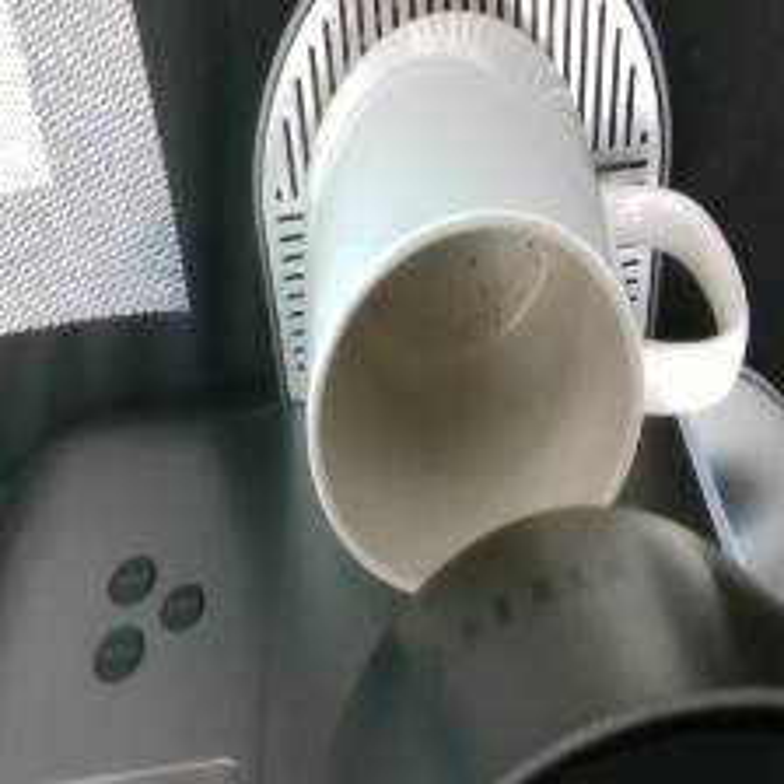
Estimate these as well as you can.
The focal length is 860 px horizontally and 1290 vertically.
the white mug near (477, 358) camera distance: 32.3 cm
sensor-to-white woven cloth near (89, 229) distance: 33.6 cm
